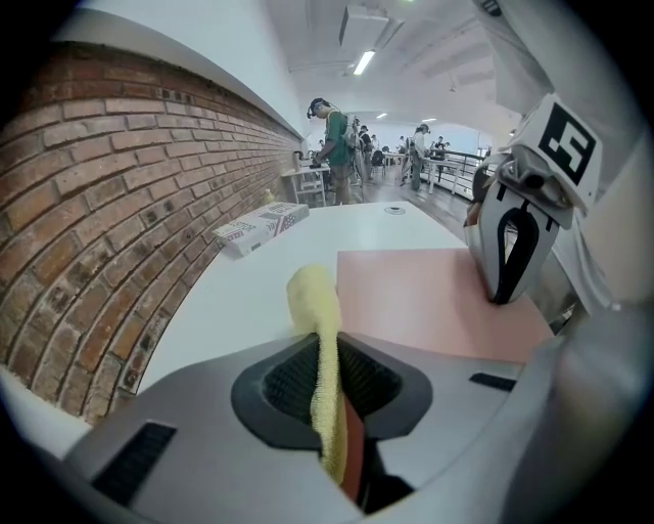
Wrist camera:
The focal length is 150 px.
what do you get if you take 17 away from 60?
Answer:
43
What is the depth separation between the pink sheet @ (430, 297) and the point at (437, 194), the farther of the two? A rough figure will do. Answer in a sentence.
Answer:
Depth difference is 295 cm.
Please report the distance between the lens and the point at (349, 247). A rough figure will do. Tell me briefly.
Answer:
31 cm from the camera.
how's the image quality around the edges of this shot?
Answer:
the corners are dark and the view is bent by a wide fisheye lens.
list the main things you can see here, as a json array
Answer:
["brick wall", "white table", "yellow cloth", "pink sheet", "white box", "grippers", "people", "ceiling light"]
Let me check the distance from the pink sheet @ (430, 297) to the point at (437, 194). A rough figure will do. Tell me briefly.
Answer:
Roughly 424 cm.
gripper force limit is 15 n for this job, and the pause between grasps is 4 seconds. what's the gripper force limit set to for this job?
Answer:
the gripper force limit is 15 n.
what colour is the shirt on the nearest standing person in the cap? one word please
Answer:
green
